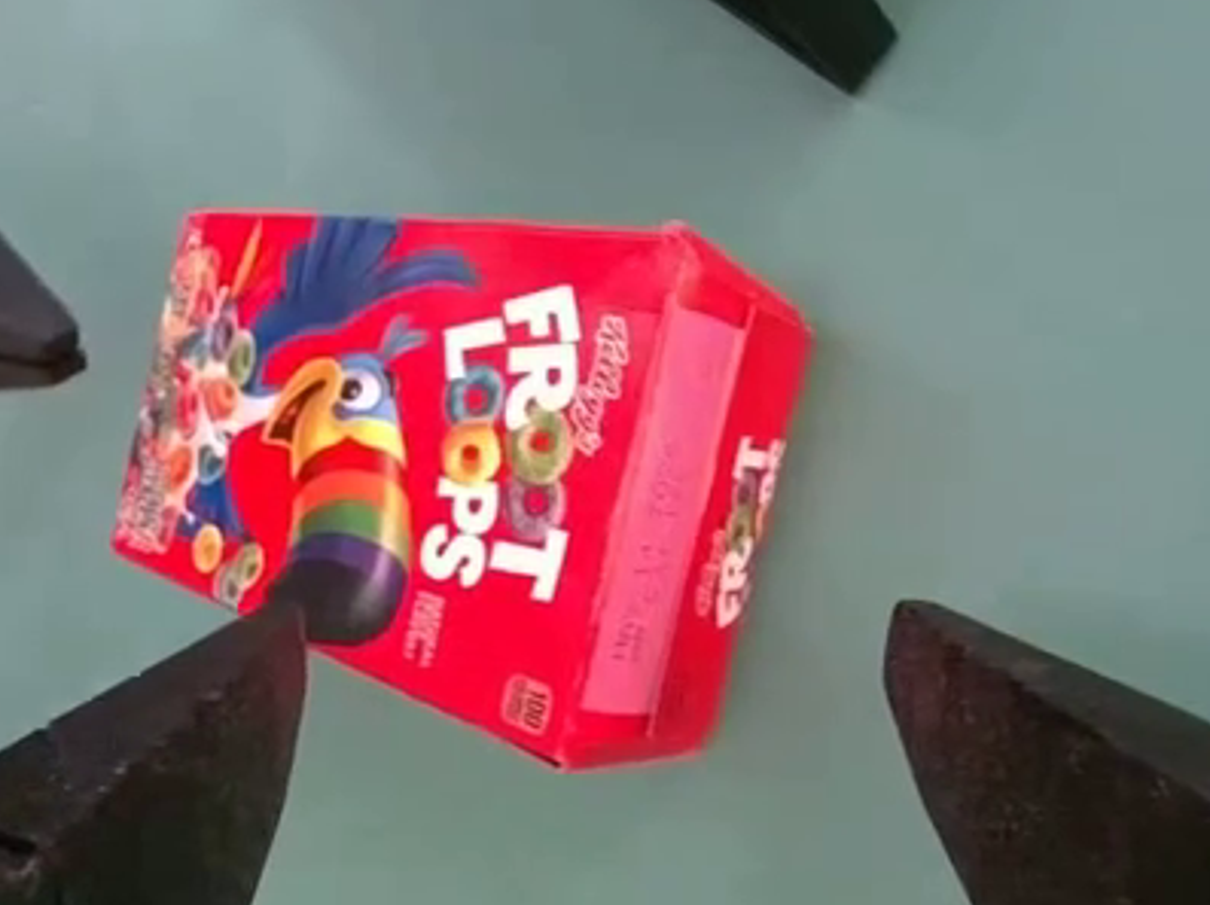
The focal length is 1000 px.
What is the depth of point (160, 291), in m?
0.294
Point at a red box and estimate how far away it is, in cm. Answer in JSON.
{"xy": [458, 446], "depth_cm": 15.6}
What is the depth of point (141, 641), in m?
0.281
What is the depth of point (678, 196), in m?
0.186
